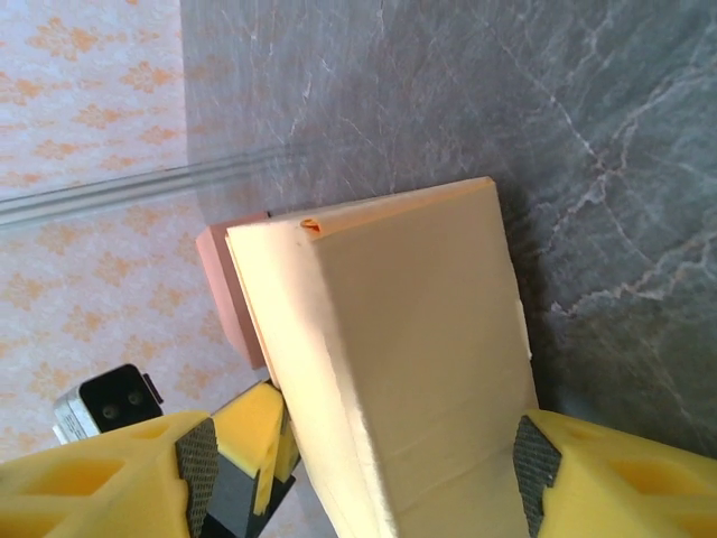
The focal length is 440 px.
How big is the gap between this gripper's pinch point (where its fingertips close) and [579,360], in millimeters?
48

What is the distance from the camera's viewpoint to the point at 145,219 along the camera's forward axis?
0.730 m

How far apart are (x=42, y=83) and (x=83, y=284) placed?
0.348 meters

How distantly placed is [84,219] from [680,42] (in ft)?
2.643

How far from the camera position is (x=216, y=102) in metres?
0.353

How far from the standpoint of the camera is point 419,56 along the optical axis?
11.1 centimetres

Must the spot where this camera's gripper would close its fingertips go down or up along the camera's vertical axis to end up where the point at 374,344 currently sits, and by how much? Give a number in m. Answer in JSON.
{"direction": "up", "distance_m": 0.020}

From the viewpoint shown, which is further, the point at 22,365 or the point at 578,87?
the point at 22,365

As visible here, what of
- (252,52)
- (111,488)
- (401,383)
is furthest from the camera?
(252,52)

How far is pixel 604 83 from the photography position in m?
0.071

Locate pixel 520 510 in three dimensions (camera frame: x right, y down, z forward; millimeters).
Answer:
(36, 57, 100)

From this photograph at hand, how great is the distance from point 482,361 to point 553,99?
5.4 cm

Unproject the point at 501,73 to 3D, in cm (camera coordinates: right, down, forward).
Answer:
(2.9, -4.0, 9.0)

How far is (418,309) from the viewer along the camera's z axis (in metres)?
0.086

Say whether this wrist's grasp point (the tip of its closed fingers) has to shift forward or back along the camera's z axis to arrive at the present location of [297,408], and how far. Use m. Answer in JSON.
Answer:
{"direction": "forward", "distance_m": 0.076}

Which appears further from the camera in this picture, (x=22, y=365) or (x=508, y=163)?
(x=22, y=365)

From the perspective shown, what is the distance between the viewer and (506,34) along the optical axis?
0.282ft

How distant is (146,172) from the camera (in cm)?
70.8

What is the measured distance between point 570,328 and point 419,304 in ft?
0.113

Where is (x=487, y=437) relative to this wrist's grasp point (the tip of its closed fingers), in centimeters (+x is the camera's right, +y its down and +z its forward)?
(2.7, 0.2, 0.1)

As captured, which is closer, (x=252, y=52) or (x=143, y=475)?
(x=143, y=475)

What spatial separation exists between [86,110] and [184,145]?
167mm

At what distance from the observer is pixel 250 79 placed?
0.821 feet

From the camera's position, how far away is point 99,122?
0.527 metres

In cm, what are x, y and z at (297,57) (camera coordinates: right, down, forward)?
(-2.7, -8.6, 18.2)

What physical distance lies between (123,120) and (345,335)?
579mm

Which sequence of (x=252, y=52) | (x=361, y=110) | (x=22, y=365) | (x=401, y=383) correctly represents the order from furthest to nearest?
1. (x=22, y=365)
2. (x=252, y=52)
3. (x=361, y=110)
4. (x=401, y=383)
